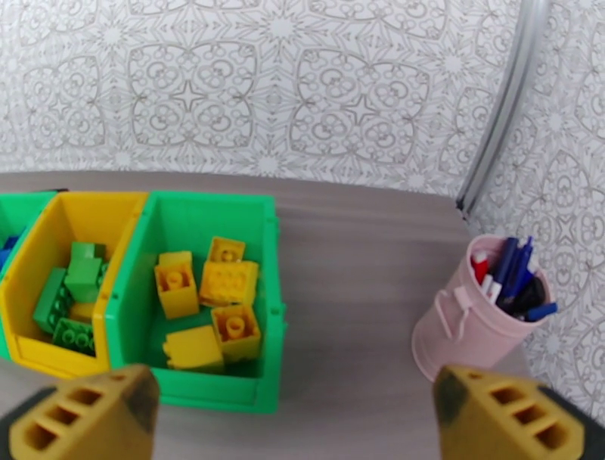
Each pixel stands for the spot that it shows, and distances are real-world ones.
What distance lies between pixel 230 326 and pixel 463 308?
0.569 ft

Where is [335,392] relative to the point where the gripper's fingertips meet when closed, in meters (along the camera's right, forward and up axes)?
(0.028, 0.148, -0.084)

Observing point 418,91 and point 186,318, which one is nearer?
point 186,318

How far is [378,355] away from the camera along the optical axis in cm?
26.8

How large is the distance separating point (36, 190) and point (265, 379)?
0.479m

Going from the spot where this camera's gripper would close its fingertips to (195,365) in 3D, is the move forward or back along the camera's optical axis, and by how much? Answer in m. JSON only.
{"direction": "forward", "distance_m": 0.116}

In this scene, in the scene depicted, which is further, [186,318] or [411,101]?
[411,101]

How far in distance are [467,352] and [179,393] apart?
219 millimetres

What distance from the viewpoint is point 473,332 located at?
19.8cm

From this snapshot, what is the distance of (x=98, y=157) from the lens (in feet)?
1.451

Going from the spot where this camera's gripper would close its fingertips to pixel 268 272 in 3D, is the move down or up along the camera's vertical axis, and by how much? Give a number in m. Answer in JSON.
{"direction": "up", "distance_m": 0.020}

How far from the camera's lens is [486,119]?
418 millimetres

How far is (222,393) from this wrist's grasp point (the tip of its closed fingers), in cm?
12.9

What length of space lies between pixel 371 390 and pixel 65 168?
0.593 m

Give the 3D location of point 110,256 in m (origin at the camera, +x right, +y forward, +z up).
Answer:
(-0.214, 0.308, -0.027)

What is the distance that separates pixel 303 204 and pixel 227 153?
146mm

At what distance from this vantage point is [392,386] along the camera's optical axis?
0.244 m

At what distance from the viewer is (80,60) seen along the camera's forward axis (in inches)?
12.86

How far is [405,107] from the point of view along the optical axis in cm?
41.3

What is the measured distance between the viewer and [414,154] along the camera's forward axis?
46.7 cm

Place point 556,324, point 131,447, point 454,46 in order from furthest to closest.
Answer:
point 454,46 > point 556,324 > point 131,447

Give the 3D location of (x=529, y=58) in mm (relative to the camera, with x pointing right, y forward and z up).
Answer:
(346, 307, 260)

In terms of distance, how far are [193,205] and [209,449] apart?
212 millimetres

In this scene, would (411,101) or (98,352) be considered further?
(411,101)

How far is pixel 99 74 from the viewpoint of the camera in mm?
349

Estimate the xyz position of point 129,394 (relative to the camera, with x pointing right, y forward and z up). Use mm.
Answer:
(-49, 72, -47)

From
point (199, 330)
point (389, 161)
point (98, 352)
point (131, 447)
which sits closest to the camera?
point (131, 447)
